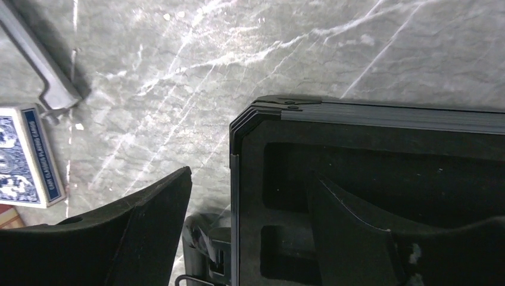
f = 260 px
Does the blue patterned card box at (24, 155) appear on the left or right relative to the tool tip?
left
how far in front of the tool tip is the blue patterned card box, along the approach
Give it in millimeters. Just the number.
46
